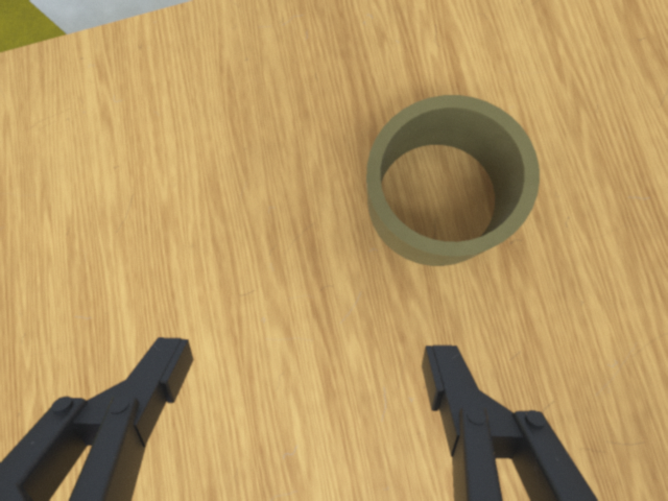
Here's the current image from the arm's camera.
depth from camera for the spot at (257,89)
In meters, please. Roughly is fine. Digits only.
0.27
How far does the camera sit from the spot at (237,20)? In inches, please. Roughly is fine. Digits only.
11
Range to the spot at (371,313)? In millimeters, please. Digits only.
239
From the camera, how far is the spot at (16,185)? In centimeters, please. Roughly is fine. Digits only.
28
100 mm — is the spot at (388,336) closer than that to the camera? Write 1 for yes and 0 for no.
0
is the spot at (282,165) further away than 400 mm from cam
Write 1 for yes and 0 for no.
0
